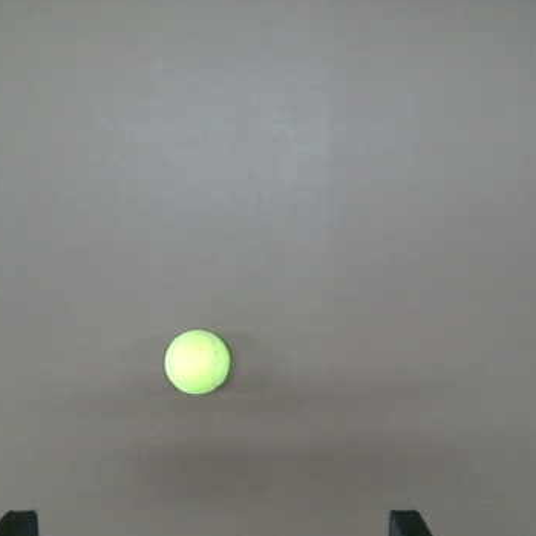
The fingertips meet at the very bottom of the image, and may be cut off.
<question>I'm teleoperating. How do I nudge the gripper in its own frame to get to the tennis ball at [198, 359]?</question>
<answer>left: 0.04 meters; down: 0.04 meters; forward: 0.43 meters</answer>
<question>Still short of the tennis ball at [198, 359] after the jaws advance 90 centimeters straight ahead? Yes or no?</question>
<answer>no</answer>
